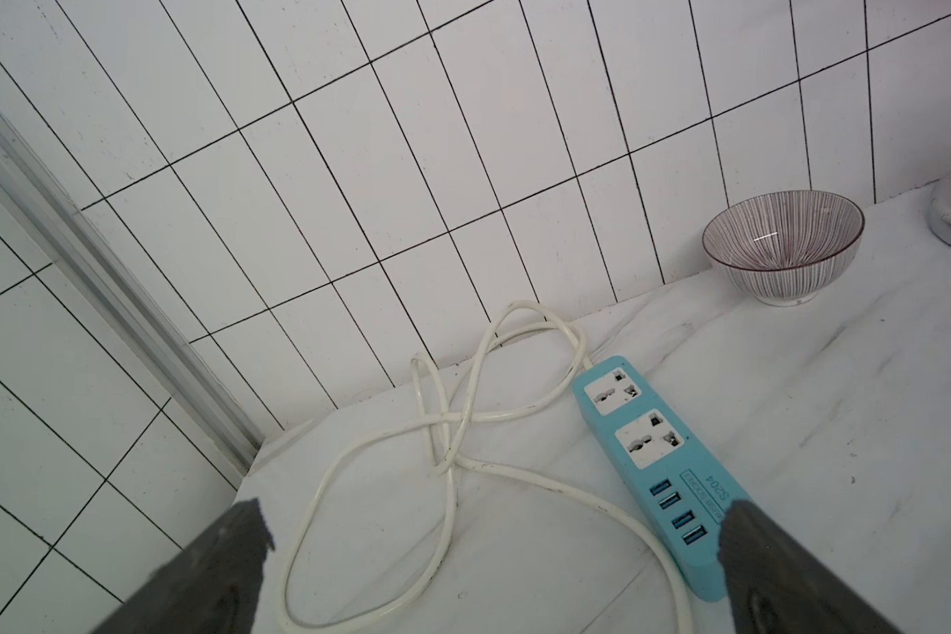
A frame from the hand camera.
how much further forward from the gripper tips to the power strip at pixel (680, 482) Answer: Looks like 117 millimeters.
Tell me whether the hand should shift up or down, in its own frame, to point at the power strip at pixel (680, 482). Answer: In the gripper's frame, the vertical direction toward the power strip at pixel (680, 482) is down.
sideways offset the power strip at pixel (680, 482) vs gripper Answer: My estimate is 111 millimeters to the right.
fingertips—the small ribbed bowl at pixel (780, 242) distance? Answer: About 406 millimeters from the small ribbed bowl at pixel (780, 242).
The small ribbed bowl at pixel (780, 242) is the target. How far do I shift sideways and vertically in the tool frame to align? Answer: The alignment correction needed for the small ribbed bowl at pixel (780, 242) in the gripper's frame is 259 millimeters to the right and 80 millimeters down.
